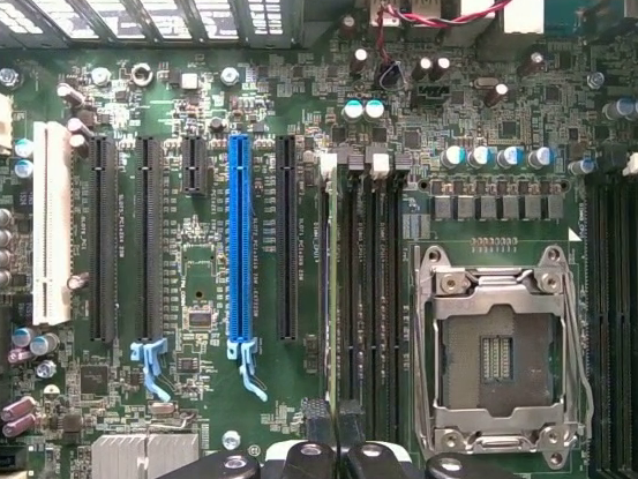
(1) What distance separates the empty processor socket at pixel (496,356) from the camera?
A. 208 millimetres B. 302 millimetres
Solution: A.
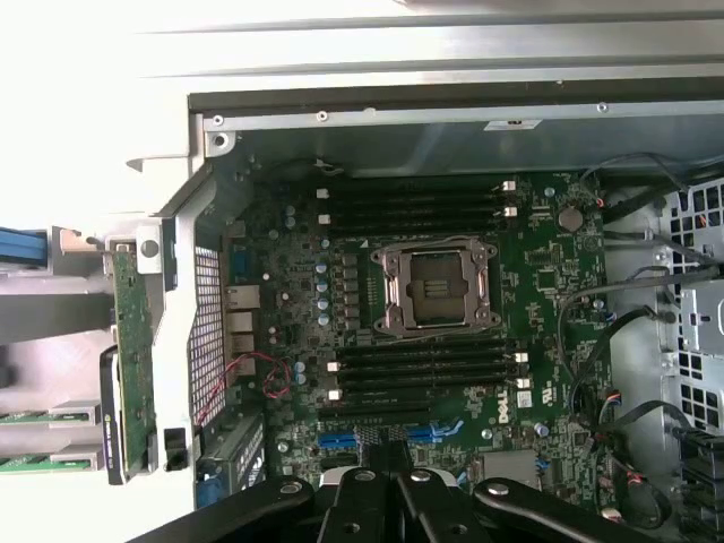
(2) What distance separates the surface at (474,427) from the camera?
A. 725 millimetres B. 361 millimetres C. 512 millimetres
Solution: B.
